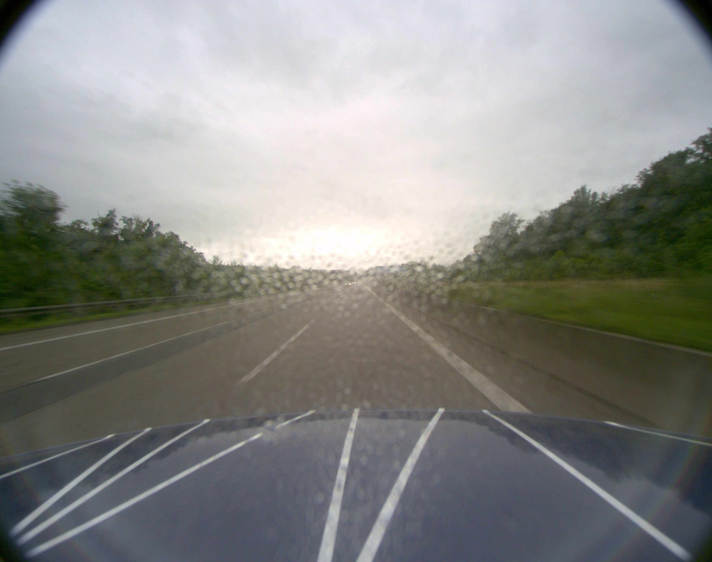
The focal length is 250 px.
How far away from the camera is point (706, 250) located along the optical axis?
75.6 ft

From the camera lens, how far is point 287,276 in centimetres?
6563

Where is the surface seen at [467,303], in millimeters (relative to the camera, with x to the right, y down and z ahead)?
(3281, 590, 7429)

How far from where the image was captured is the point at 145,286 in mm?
18853

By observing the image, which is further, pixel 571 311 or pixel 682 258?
pixel 682 258

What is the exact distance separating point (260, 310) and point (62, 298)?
11452 mm

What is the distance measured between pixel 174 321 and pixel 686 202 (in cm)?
5436

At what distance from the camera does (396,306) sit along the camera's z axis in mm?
15339

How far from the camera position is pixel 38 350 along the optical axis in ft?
22.7

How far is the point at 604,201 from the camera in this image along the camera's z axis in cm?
4396

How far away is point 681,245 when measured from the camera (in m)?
29.4

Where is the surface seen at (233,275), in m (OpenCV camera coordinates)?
(-18.02, -1.17, 36.37)

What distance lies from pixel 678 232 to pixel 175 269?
183ft

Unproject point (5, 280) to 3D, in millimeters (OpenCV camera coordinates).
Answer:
(-17992, -159, 12769)

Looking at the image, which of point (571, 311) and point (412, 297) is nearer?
point (571, 311)

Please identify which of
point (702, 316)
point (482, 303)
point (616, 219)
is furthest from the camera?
point (616, 219)

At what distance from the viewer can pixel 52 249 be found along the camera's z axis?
13.5m

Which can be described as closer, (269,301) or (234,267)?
(269,301)

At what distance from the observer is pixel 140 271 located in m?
19.6

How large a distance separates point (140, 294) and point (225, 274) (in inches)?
747

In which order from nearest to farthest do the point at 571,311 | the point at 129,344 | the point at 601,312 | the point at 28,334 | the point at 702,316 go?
the point at 702,316 → the point at 601,312 → the point at 571,311 → the point at 129,344 → the point at 28,334

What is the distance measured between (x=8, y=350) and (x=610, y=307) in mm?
14271

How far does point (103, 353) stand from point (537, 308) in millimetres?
10186
